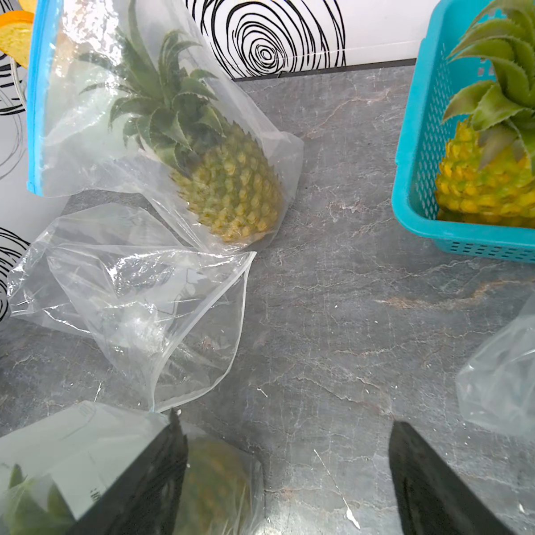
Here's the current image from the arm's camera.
### How far left or right of the fingertips is the bag at (143, 121)? [centimeters] Digits only. Count right as positive.
-12

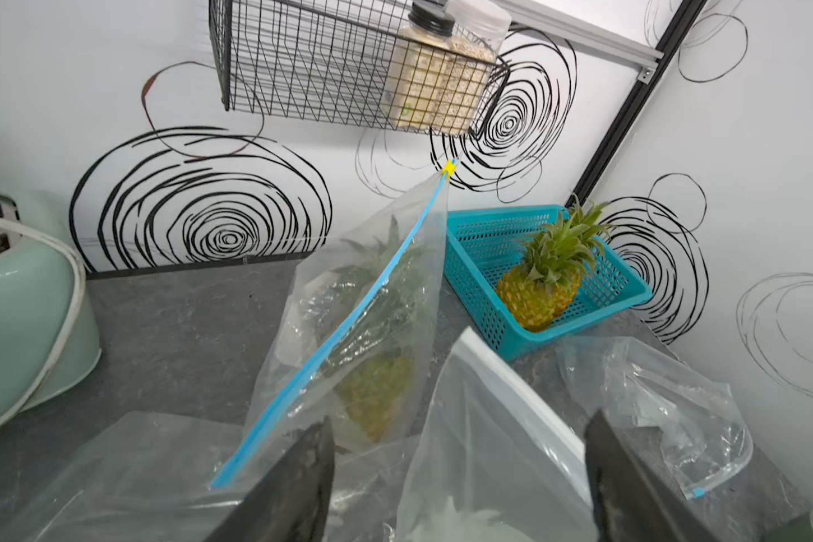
### How far left or right of the fingertips is the blue zip strip at (271, 416)? [centimeters] Digits only. Use signs: + is right.
-11

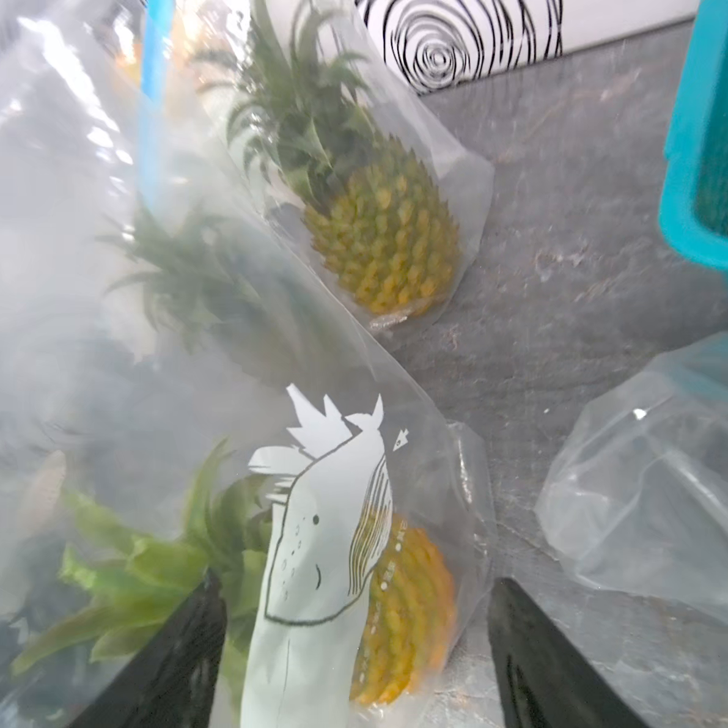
### How far left or right of the fingertips is the teal basket at (725, 128)? [centimeters] Digits only. Count right as positive.
19

